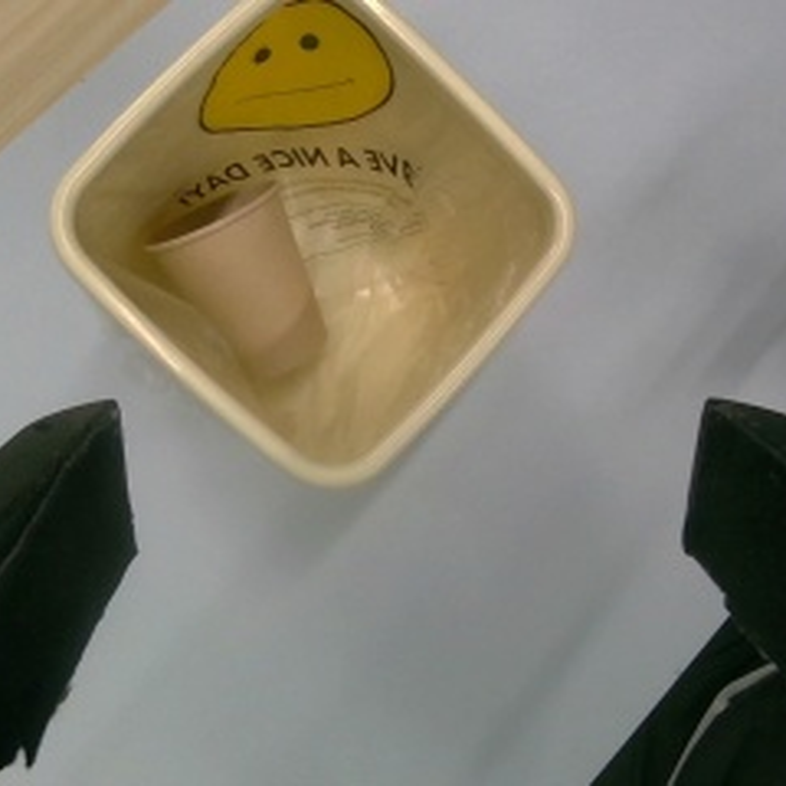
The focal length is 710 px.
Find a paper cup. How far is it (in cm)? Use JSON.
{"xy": [243, 280], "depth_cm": 32.5}
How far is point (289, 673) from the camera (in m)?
0.398
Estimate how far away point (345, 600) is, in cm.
40.4
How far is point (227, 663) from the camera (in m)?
0.393
